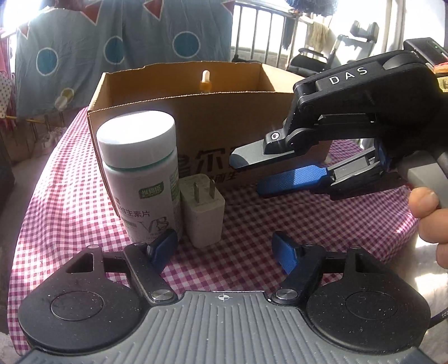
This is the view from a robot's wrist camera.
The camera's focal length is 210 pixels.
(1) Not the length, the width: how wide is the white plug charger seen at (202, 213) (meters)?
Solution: 0.032 m.
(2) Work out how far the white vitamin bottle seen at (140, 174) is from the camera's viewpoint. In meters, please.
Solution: 0.109 m.
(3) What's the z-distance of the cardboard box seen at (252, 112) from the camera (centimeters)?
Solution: 18.0 cm.
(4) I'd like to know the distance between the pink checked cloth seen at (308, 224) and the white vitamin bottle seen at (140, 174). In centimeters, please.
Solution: 16.5 cm.
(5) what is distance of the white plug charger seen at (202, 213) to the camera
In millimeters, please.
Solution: 146 mm.
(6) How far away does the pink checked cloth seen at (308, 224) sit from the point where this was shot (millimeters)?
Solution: 198 mm.
